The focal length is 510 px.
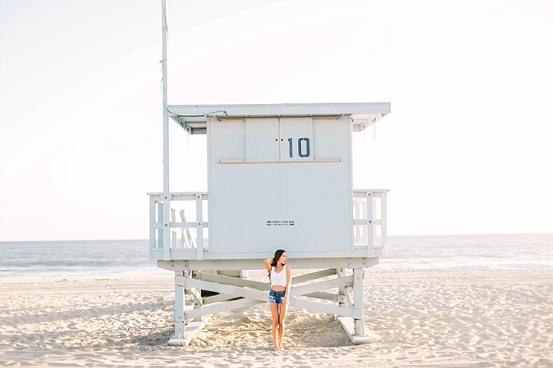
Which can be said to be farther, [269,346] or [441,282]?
[441,282]

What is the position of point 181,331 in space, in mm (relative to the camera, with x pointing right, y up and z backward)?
(-1668, -2600, -8914)

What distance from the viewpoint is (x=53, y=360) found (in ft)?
23.5

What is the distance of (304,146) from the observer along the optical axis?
860 cm

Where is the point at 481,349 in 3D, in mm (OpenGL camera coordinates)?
(3151, -2560, -7805)

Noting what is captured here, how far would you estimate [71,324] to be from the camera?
10.9 m

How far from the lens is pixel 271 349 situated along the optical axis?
8.23 meters

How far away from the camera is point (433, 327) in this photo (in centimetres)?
991

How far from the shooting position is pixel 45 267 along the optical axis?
3900 centimetres

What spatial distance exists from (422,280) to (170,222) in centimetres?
1378

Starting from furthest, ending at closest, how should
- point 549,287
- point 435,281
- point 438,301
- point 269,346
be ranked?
1. point 435,281
2. point 549,287
3. point 438,301
4. point 269,346

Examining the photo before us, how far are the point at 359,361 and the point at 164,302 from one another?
26.4 ft

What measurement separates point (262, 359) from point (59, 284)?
1585cm

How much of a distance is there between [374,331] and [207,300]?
3324 millimetres

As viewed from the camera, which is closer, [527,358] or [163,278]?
[527,358]

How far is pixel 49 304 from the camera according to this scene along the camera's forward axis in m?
13.8

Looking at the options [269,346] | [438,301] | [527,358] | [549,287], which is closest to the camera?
[527,358]

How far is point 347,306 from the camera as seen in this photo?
1051 centimetres

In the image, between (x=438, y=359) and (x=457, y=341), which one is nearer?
(x=438, y=359)

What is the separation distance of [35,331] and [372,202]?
718 cm

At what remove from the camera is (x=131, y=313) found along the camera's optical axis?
12359 millimetres

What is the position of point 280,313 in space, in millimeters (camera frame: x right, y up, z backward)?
(69, -2100, -8227)

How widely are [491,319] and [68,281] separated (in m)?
17.8
